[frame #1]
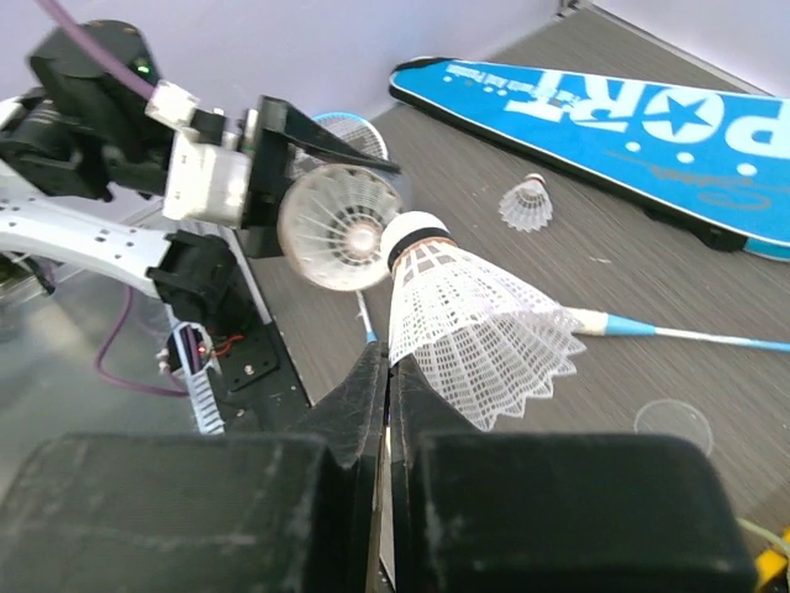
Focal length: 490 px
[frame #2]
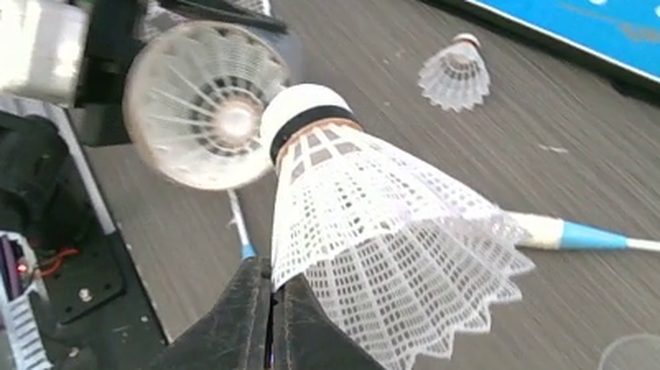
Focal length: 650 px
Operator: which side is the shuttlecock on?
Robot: right
